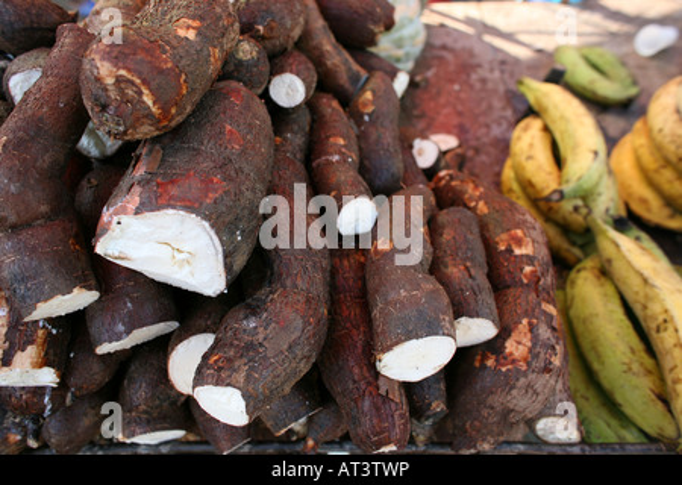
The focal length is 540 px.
<question>teleop here, will the green banana near [617, 350] fit between the pads at 0.04 meters open? True or false?</question>
<answer>False</answer>
<question>Length of the straight line joining the banana near [593, 394] and the green banana near [617, 350]?</question>
<answer>0.052 meters</answer>
